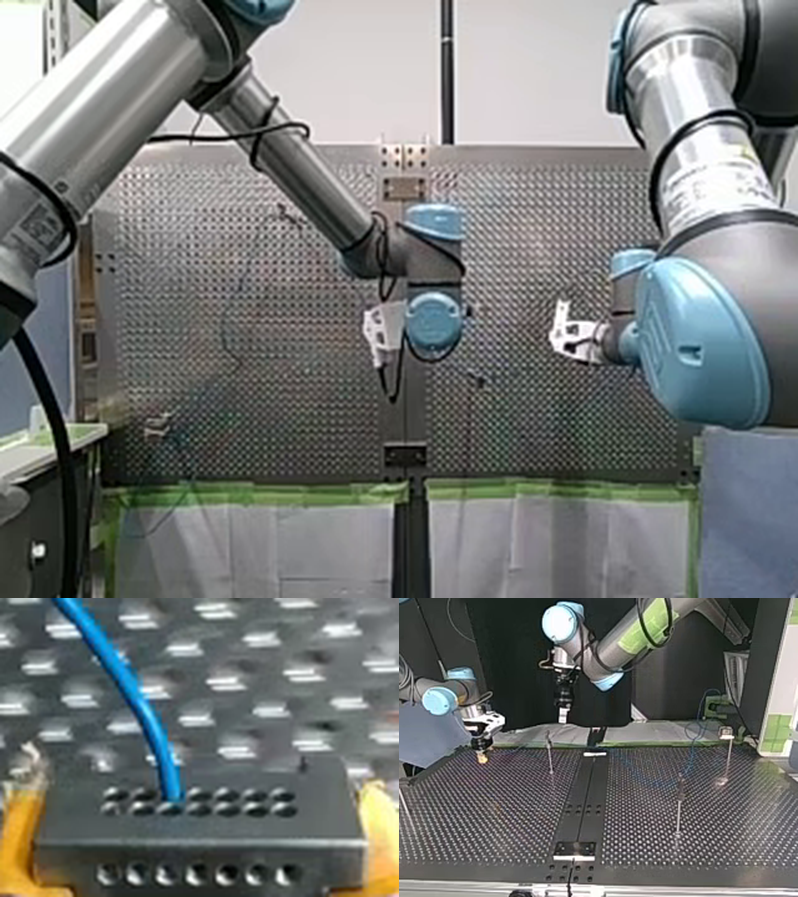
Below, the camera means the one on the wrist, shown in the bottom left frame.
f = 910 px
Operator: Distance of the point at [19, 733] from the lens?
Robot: 254 millimetres.
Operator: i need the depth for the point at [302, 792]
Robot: 123 millimetres.
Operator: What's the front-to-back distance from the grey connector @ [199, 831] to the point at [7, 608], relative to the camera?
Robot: 122 millimetres.
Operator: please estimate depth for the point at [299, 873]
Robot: 116 millimetres.
